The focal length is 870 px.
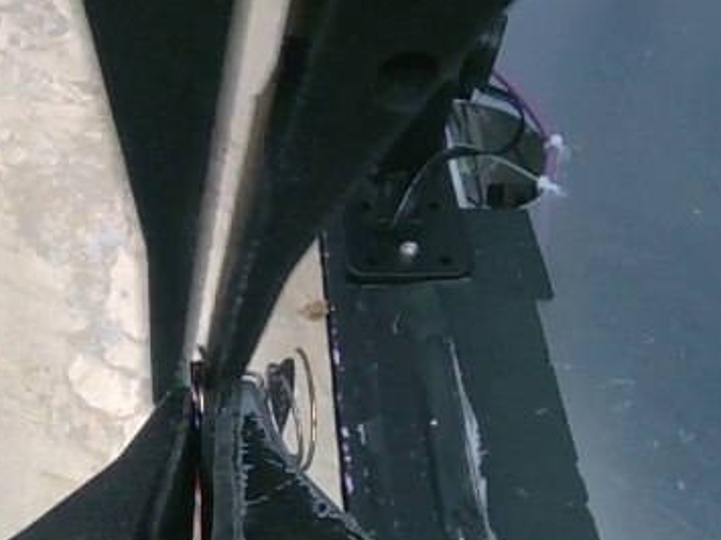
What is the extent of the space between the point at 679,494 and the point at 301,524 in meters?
0.39

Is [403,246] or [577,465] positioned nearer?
[577,465]

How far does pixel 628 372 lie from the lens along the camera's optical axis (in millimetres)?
470

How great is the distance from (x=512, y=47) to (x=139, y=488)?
0.58 meters

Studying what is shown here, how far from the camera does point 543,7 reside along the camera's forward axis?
66.3cm

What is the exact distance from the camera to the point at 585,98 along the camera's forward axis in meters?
0.60

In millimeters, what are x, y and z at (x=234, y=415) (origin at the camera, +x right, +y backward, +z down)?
(-18, -125, 21)

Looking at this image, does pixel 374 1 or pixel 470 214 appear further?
pixel 470 214

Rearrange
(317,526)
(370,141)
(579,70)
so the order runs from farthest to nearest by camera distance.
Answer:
(579,70) > (370,141) > (317,526)

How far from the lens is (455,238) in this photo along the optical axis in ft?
1.67

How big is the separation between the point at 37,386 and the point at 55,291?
0.06m

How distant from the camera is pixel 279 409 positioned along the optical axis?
0.43 m

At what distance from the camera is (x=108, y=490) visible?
94 millimetres

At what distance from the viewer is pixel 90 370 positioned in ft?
1.41

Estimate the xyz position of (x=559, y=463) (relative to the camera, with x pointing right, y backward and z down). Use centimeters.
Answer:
(9.3, -43.1, 9.2)

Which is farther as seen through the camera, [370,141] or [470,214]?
[470,214]

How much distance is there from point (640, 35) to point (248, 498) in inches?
24.86

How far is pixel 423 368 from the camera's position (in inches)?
17.92

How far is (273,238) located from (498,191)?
0.43 metres

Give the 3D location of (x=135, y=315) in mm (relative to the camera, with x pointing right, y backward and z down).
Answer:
(-120, -454, 24)

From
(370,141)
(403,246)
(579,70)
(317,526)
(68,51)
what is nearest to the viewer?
(317,526)

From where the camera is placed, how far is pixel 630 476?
433 millimetres

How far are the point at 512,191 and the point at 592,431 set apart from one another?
15.9cm
